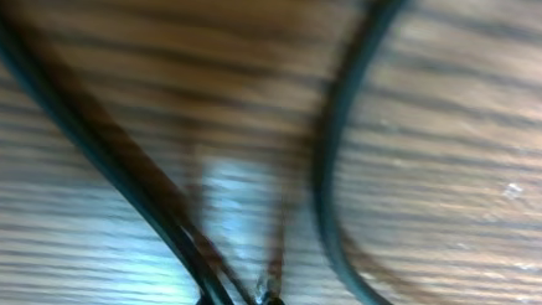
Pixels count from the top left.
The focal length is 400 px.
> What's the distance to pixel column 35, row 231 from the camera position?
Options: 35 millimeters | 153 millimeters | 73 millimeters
73 millimeters
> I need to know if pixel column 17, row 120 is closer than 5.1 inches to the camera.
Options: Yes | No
Yes
